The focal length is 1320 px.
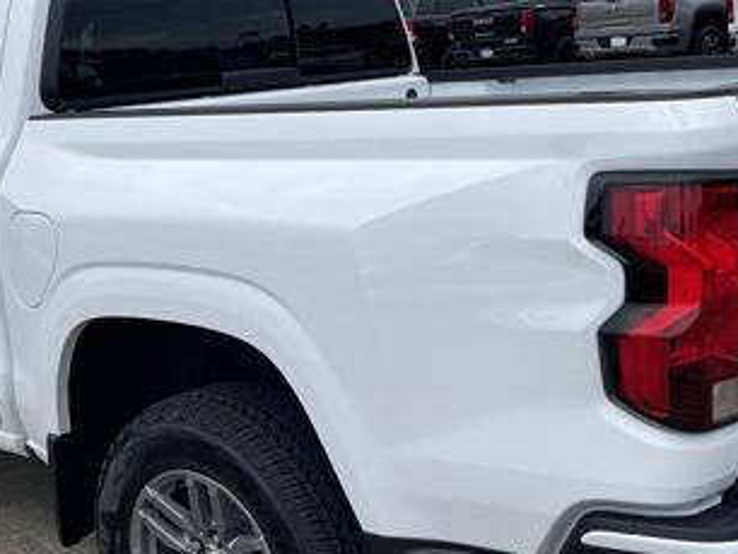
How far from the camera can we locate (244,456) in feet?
8.82

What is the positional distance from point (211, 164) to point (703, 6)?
53.6 feet

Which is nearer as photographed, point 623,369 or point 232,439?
point 623,369

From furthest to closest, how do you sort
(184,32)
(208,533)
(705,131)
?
(184,32), (208,533), (705,131)

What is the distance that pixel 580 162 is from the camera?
2170 millimetres

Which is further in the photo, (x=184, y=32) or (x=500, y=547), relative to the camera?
(x=184, y=32)

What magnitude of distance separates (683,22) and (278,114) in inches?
634

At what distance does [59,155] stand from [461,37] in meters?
17.0

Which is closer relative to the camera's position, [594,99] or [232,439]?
[594,99]

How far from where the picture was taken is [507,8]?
19.3 metres

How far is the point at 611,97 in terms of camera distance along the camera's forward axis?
7.14 feet

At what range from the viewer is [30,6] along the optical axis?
3.25m

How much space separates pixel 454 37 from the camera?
19.7 metres

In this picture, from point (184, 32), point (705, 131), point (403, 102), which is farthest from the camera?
point (184, 32)

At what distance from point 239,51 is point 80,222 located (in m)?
1.05

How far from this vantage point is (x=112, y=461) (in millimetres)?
3019

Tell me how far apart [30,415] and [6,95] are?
0.80m

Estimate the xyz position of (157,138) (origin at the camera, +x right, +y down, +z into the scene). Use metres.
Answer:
(-0.46, -0.30, 2.84)

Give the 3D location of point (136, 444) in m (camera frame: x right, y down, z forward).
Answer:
(-0.52, 0.38, 2.93)

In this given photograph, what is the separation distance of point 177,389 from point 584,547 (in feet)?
4.35

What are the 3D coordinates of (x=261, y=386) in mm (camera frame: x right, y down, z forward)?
(-236, 241, 2873)

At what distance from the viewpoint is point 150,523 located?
3003 mm

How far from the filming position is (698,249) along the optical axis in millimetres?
2139
